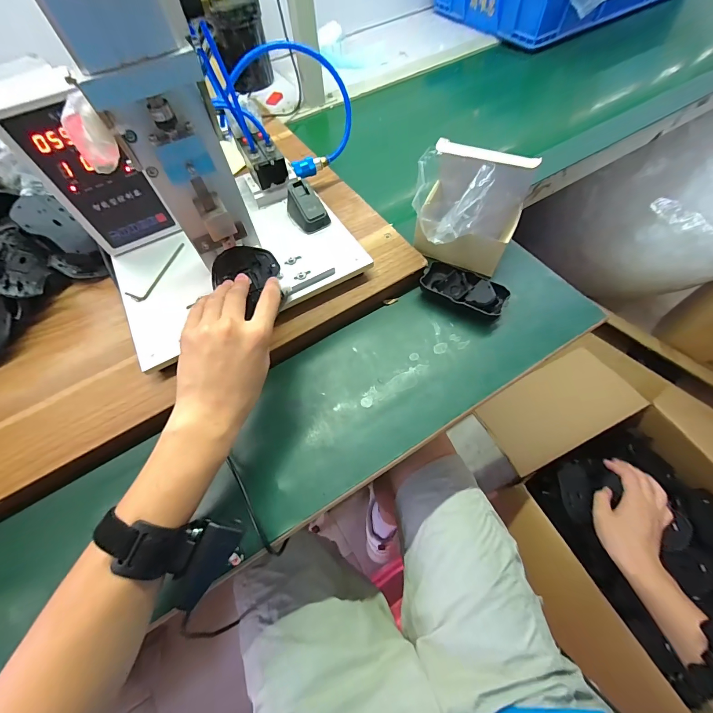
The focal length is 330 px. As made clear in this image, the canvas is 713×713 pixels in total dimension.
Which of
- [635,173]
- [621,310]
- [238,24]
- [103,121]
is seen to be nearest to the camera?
[103,121]

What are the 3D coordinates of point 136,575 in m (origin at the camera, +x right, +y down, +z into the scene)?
(-0.157, 0.157, 0.237)

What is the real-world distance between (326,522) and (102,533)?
2.727 feet

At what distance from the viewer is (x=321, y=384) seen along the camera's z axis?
0.408m

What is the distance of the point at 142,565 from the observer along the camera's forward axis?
0.240m

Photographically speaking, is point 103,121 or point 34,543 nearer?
point 103,121

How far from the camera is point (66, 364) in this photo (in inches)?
16.38

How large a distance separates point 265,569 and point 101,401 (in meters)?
0.298

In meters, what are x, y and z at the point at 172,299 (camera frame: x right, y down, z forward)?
(-0.238, -0.074, 0.428)

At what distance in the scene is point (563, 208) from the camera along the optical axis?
983 millimetres

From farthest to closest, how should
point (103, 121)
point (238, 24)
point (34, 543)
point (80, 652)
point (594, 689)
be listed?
point (238, 24), point (594, 689), point (34, 543), point (103, 121), point (80, 652)

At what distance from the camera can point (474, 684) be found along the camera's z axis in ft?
1.196

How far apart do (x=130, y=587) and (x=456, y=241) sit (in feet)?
1.571

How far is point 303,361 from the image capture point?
43.0 cm

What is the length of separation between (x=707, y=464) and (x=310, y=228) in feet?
2.999

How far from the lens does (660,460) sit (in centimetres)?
72.5

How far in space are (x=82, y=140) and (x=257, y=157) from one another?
23.7 cm

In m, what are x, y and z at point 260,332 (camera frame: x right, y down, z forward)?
(-0.086, -0.021, 0.295)

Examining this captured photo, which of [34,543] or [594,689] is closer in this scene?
[34,543]

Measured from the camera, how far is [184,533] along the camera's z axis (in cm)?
26.6

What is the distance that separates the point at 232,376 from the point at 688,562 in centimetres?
91.5

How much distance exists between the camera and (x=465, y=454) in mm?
1109

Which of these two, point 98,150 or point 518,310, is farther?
point 518,310
